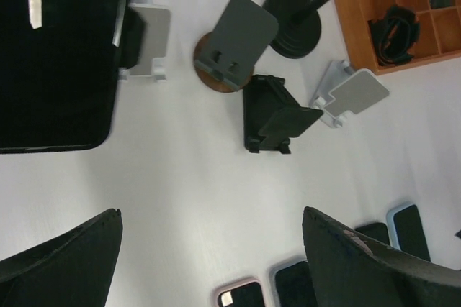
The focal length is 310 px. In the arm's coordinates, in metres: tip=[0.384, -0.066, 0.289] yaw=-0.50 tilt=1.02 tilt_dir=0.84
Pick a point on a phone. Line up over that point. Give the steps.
Phone: at (240, 301)
Going straight down, the gripper lands at: (141, 206)
Offset right in the image ≈ 0.140 m
Offset up in the image ≈ -0.137 m
Image right, in the arm's axes = (cos(yaw), sin(yaw)) = (cos(-0.50), sin(-0.50)) = (0.878, -0.479)
Image up, in the arm's axes = (-sin(yaw), cos(yaw)) = (0.479, 0.878)
Move = offset right × image right + offset up × image up = 0.140 × (0.878, -0.479) + (-0.137) × (0.479, 0.878) = (0.057, -0.187) m
Goal = tip + move = (0.384, -0.066) + (0.057, -0.187) = (0.441, -0.253) m
Distance to move = √(0.057² + (-0.187)²) = 0.195 m
Lined up already (within 0.02 m)? 0.195 ≥ 0.02, so no
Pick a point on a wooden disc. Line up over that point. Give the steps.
Wooden disc: at (215, 84)
Going straight down, the gripper lands at: (141, 206)
Offset right in the image ≈ 0.100 m
Offset up in the image ≈ 0.173 m
Image right, in the arm's axes = (cos(yaw), sin(yaw)) = (cos(-0.50), sin(-0.50)) = (0.878, -0.479)
Image up, in the arm's axes = (-sin(yaw), cos(yaw)) = (0.479, 0.878)
Move = offset right × image right + offset up × image up = 0.100 × (0.878, -0.479) + 0.173 × (0.479, 0.878) = (0.171, 0.104) m
Goal = tip + move = (0.384, -0.066) + (0.171, 0.104) = (0.555, 0.038) m
Distance to move = √(0.171² + 0.104²) = 0.200 m
Lined up already (within 0.02 m)? 0.200 ≥ 0.02, so no
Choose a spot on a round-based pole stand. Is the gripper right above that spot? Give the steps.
Round-based pole stand: at (293, 28)
Going straight down, the gripper lands at: (141, 206)
Offset right in the image ≈ 0.233 m
Offset up in the image ≈ 0.281 m
Image right, in the arm's axes = (cos(yaw), sin(yaw)) = (cos(-0.50), sin(-0.50)) = (0.878, -0.479)
Image up, in the arm's axes = (-sin(yaw), cos(yaw)) = (0.479, 0.878)
Move = offset right × image right + offset up × image up = 0.233 × (0.878, -0.479) + 0.281 × (0.479, 0.878) = (0.339, 0.135) m
Goal = tip + move = (0.384, -0.066) + (0.339, 0.135) = (0.723, 0.069) m
Distance to move = √(0.339² + 0.135²) = 0.365 m
Lined up (within 0.02 m)? 0.365 ≥ 0.02, so no
